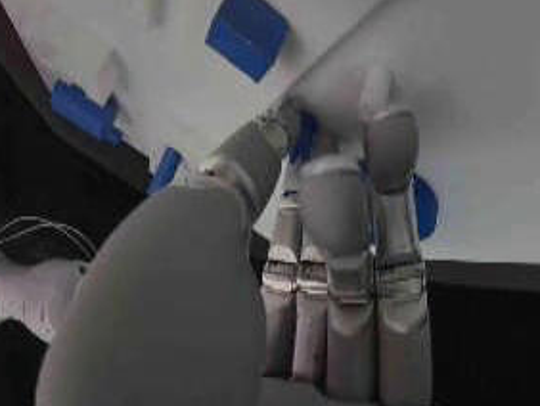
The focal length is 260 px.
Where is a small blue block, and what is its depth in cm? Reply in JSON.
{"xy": [246, 31], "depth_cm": 6.9}
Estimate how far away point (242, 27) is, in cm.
6.9
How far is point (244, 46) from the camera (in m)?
0.071
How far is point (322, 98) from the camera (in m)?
0.107
